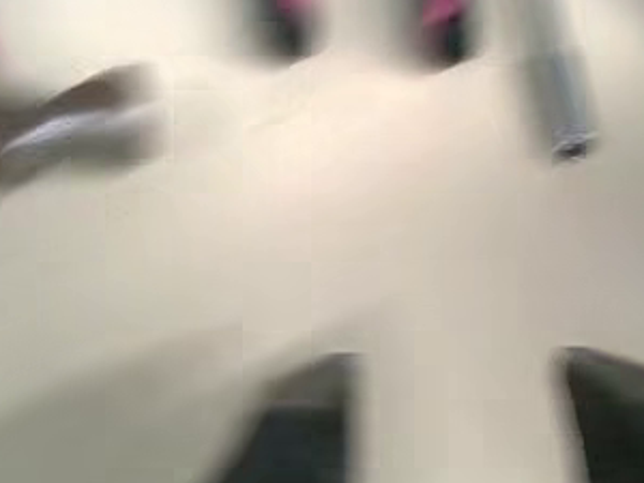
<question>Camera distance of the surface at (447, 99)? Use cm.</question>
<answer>20.5 centimetres</answer>
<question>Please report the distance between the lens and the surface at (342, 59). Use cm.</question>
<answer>20.7 centimetres</answer>
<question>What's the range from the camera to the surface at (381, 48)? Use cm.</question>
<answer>21.1 centimetres</answer>
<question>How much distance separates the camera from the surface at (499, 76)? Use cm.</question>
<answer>21.2 centimetres</answer>
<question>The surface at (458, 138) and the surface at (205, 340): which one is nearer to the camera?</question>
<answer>the surface at (205, 340)</answer>
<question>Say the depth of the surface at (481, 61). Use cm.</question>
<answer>21.4 centimetres</answer>
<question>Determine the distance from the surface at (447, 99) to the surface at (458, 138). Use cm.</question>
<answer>1.2 centimetres</answer>
